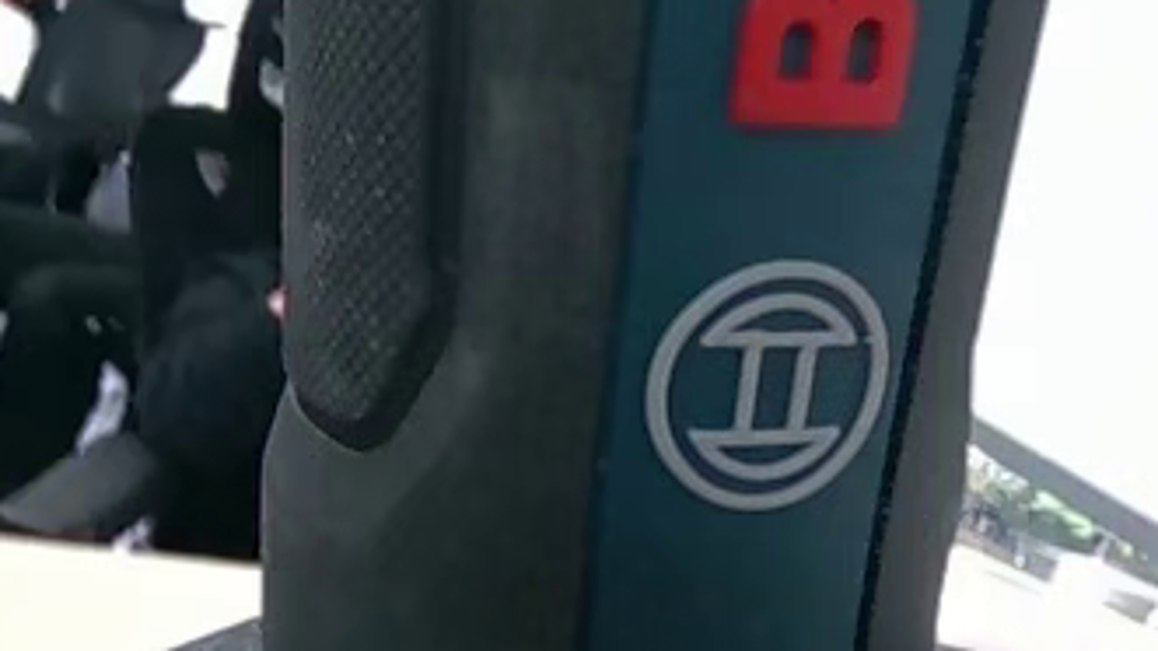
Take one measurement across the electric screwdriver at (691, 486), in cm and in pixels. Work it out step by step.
Actual span ≈ 3.4 cm
Edge pixels: (267, 471), (956, 496)
Apparent span = √((956 - 267)² + (496 - 471)²) = 689 px
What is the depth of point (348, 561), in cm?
6.7
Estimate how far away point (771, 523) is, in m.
0.06
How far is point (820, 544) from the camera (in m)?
0.07
